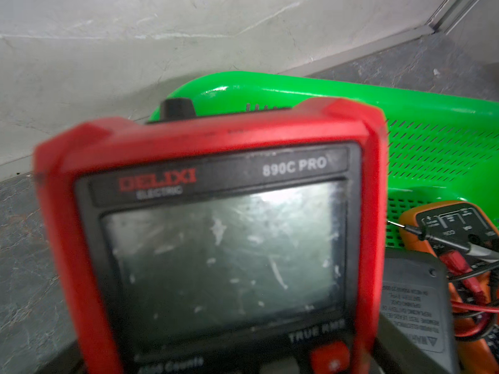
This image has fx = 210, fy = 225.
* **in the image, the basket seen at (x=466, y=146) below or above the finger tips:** above
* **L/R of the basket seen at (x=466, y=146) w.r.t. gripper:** right
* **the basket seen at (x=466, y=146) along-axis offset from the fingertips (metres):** 0.13
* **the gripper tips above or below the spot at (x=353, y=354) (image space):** above
